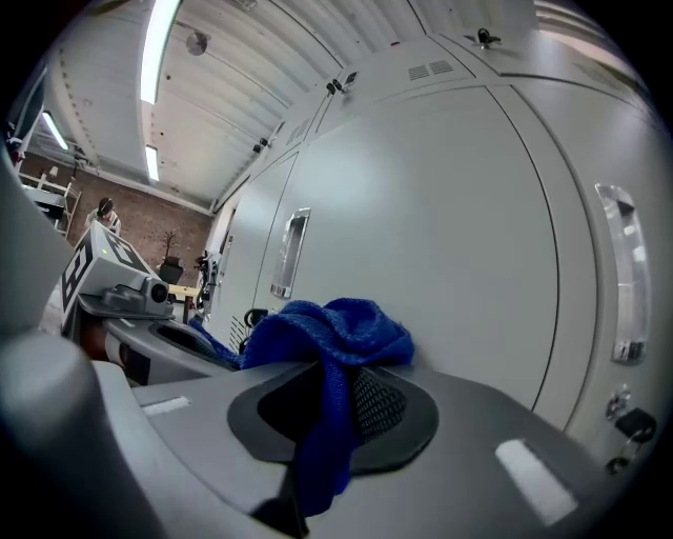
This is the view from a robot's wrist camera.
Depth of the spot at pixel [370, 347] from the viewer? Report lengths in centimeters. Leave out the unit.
8.4
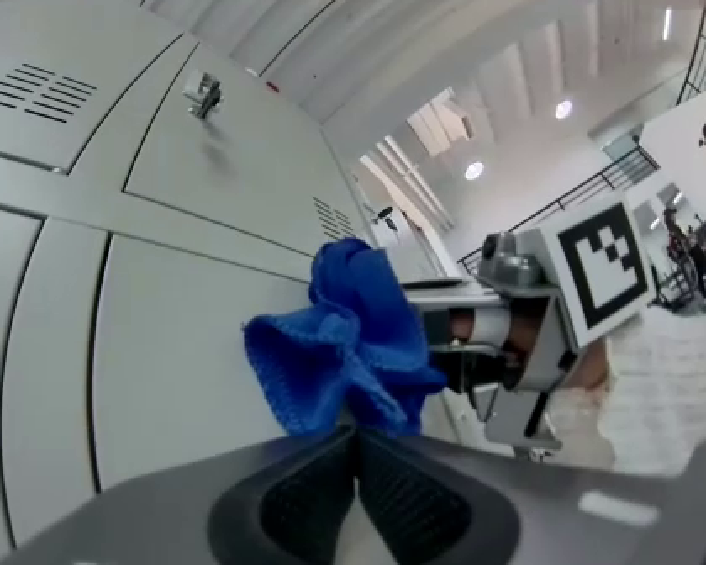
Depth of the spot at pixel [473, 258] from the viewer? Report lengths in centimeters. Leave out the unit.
547.4
